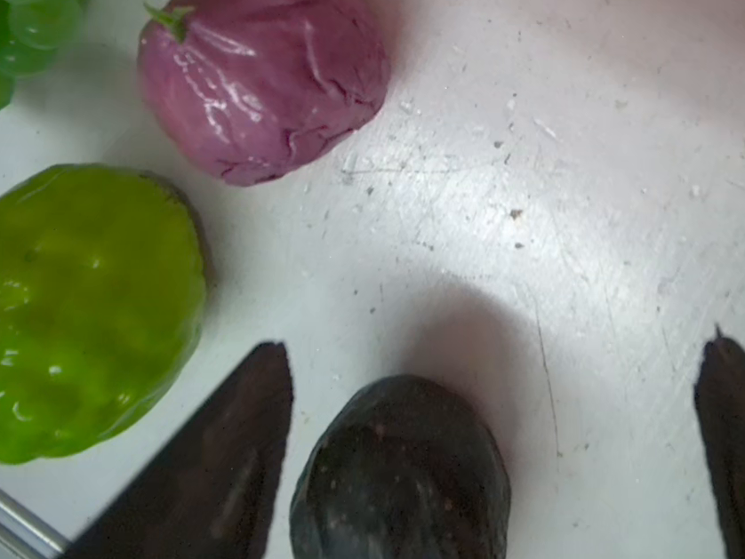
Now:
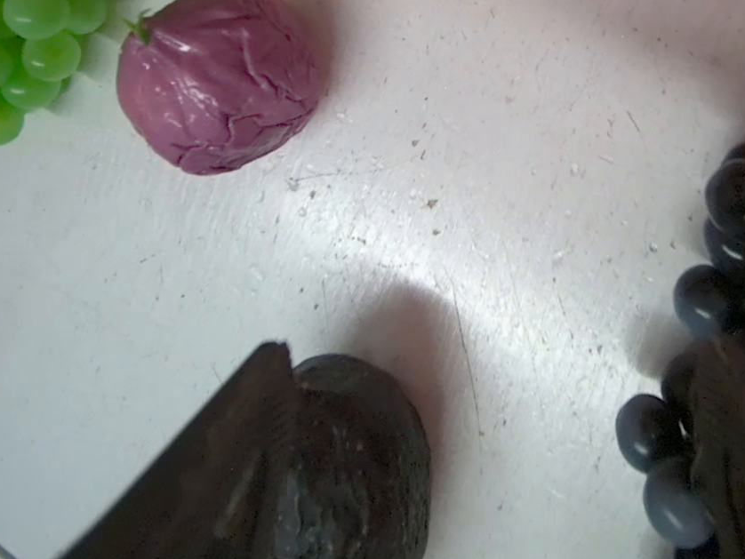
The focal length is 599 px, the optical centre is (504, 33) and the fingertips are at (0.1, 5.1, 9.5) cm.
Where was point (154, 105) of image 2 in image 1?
[193, 114]
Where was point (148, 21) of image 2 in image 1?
[180, 11]
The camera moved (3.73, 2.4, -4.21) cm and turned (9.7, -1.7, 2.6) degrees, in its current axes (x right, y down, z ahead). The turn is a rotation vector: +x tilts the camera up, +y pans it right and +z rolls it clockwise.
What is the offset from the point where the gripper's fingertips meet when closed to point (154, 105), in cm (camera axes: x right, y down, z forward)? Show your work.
Match in image 1: (193, 114)
Lens distortion: small
With the camera's turn undone = (193, 114) rotated by (-9.7, 1.7, -2.6) degrees = (210, 233)
Shift in y = 233 - 105 = 128 px
Pixels from centre = 233 - 33 = 200 px
Depth = (focal length × move down - pixels from centre × move ahead) / shift = (599 × 2.4 - 200 × (-4.21)) / 128 = (1437.6 - (-842)) / 128 = 2279.6 / 128 = 17.8 cm
Right of the camera = (x - centre x) × depth / focal length = (154 - 504) × 17.8 / 599 = -10.4 cm
Down from the camera = (y - centre y) × depth / focal length = (105 - 33) × 17.8 / 599 = 2.1 cm
Offset = (right, down, depth) - fingertips = (-10.4, 2.1, 17.8) - (0.1, 5.1, 9.5) = (-10.5, -3.0, 8.3) cm
Would the fingertips close on that exact spot? no
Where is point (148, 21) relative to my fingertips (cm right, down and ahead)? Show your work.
Match in image 1: (180, 11)
Lens distortion: small
With the camera's turn undone = (180, 11) rotated by (-9.7, 1.7, -2.6) degrees = (201, 127)
Shift in y = 127 - 21 = 106 px
Pixels from centre = 127 - 33 = 94 px
Depth = (focal length × move down - pixels from centre × move ahead) / shift = (599 × 2.4 - 94 × (-4.21)) / 106 = (1437.6 - (-395.74)) / 106 = 1833.34 / 106 = 17.3 cm
Right of the camera = (x - centre x) × depth / focal length = (148 - 504) × 17.3 / 599 = -10.3 cm
Down from the camera = (y - centre y) × depth / focal length = (21 - 33) × 17.3 / 599 = -0.3 cm
Offset = (right, down, depth) - fingertips = (-10.3, -0.3, 17.3) - (0.1, 5.1, 9.5) = (-10.4, -5.4, 7.8) cm
Would the fingertips close on that exact spot? no
